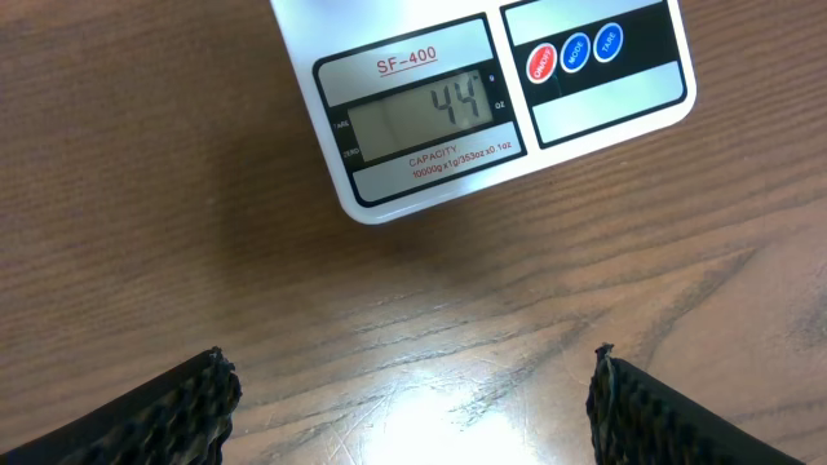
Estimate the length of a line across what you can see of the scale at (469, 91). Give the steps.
Physical span ≈ 15.0 cm
Edge pixels: (309, 111), (688, 111)
Span in pixels = 688 - 309 = 379 px
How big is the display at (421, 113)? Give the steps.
Physical span ≈ 5.1 cm
Edge pixels: (355, 136), (485, 93)
Span in pixels = √((485 - 355)² + (136 - 93)²) = 137 px
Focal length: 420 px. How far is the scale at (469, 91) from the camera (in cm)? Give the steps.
Distance = focal length × physical span / span in pixels = 420 × 15.0 / 379 = 16.6 cm
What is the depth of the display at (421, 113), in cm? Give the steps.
Distance = focal length × physical span / span in pixels = 420 × 5.1 / 137 = 15.6 cm
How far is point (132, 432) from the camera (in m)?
0.07
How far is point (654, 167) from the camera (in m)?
0.18
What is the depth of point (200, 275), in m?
0.16
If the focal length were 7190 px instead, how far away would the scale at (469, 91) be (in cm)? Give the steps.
Distance = focal length × physical span / span in pixels = 7190 × 15.0 / 379 = 284.6 cm
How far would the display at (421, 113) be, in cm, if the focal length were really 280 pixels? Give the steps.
Distance = focal length × physical span / span in pixels = 280 × 5.1 / 137 = 10.4 cm
